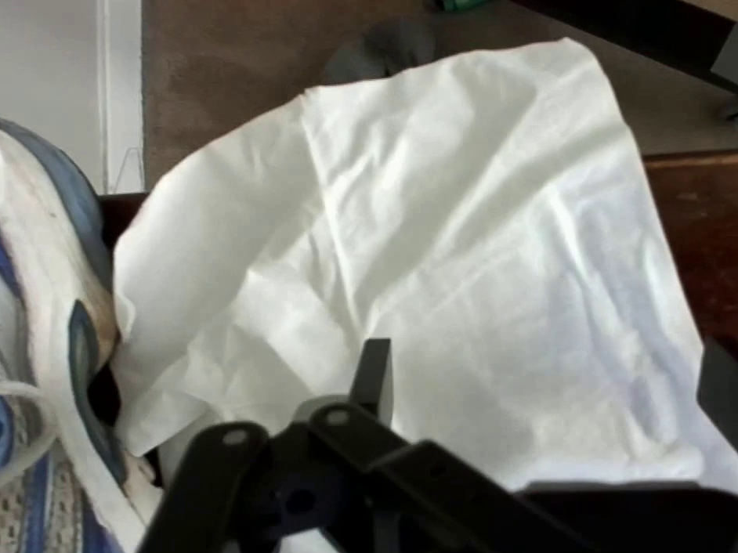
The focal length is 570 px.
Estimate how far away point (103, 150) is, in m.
1.075
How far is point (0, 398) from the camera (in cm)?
16.3
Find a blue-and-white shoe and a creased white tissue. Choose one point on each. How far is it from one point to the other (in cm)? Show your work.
Blue-and-white shoe: at (58, 345), depth ≈ 18.3 cm
Creased white tissue: at (485, 251), depth ≈ 18.1 cm
Gap in the image plane ≈ 13.9 cm
Depth gap = 18.3 − 18.1 = 0.2 cm
Distance = √(gap in the image plane² + depth gap²) = √(13.9² + 0.2²) = 13.9 cm
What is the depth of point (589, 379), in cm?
17.6
